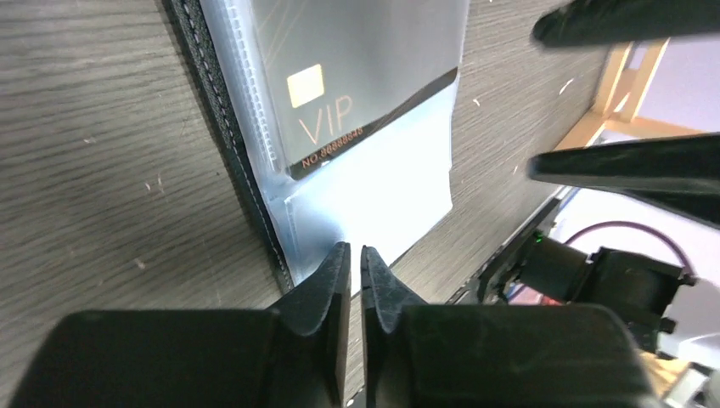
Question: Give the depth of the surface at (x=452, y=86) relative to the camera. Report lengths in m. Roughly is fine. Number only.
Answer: 0.16

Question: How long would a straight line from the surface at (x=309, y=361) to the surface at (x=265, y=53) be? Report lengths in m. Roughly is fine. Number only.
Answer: 0.07

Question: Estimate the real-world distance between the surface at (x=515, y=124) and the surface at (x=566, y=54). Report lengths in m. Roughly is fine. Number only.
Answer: 0.08

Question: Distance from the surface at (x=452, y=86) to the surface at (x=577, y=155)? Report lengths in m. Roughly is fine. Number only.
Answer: 0.08

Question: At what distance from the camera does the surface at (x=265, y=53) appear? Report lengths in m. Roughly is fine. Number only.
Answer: 0.09

